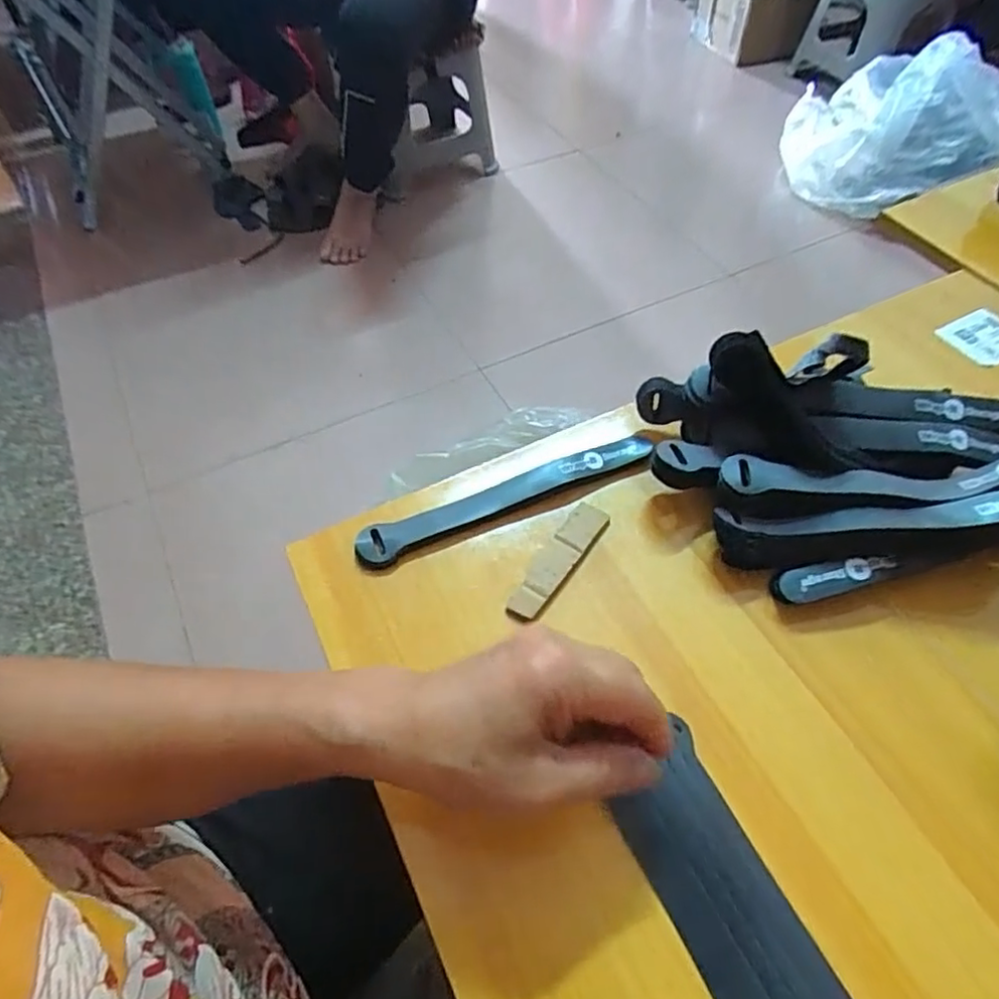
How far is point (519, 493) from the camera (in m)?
0.397
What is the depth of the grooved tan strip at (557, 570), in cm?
38.0
